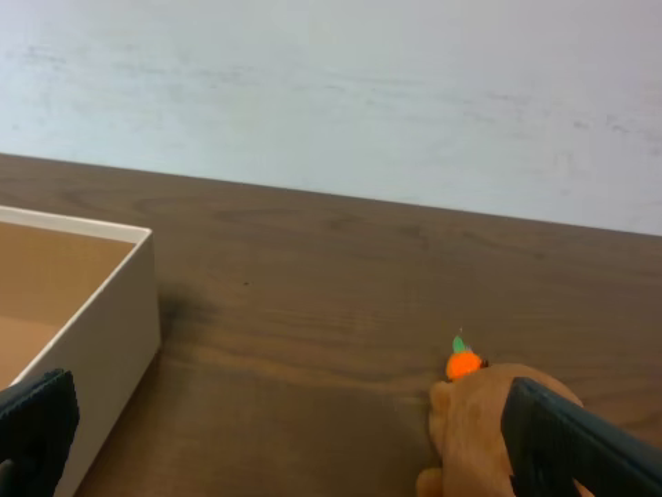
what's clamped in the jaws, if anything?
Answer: nothing clamped
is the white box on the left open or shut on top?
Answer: open
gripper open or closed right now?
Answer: open
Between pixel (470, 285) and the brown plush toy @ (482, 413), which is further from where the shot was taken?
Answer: pixel (470, 285)
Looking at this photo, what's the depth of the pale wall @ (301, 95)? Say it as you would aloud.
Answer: five hundred forty-seven millimetres
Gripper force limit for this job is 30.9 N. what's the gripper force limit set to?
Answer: 30.9 N
